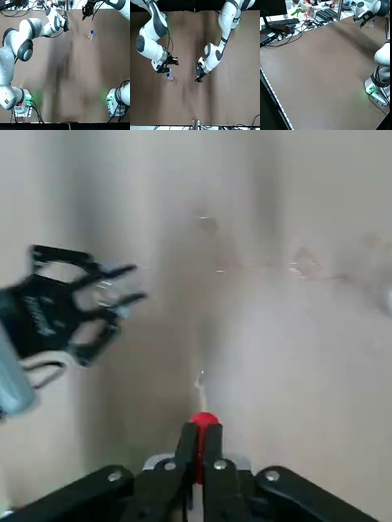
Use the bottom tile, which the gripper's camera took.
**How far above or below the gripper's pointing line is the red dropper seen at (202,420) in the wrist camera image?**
up 0.9 cm

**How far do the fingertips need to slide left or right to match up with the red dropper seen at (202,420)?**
left 0.1 cm

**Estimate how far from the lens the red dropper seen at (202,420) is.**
15.4 cm

